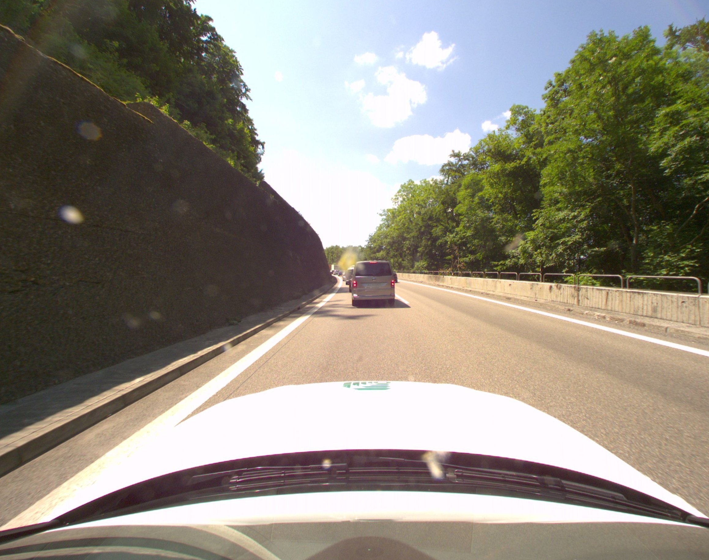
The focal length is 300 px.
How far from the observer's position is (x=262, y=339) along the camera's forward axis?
22.0 ft

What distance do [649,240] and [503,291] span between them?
622 centimetres

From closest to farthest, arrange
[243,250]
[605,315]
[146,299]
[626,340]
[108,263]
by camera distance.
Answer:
[108,263], [146,299], [626,340], [605,315], [243,250]

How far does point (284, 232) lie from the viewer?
17.8 metres

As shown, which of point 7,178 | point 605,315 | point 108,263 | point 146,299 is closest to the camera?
point 7,178

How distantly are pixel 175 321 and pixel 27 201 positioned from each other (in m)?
2.90

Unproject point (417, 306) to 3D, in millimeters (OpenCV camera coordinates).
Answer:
(2637, 1066, 12369)

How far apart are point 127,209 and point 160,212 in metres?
0.91

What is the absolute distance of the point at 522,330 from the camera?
23.5 feet

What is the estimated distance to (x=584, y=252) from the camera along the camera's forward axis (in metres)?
16.9

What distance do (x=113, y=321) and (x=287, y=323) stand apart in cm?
446

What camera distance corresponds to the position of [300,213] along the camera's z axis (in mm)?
29806

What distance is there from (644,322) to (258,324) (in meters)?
9.69

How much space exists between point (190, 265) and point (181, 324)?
157 cm

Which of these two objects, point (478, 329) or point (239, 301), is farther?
point (239, 301)

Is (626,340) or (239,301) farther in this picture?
(239,301)

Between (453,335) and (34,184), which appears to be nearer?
(34,184)

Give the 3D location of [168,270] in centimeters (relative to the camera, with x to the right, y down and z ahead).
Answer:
(-385, -20, 625)

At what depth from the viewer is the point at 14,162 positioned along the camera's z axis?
3921mm

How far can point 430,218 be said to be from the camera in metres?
41.0

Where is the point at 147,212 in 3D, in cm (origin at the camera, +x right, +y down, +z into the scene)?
(-424, -138, 616)

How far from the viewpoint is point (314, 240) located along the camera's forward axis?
32.7 metres

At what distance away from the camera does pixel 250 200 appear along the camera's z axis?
13.0 m
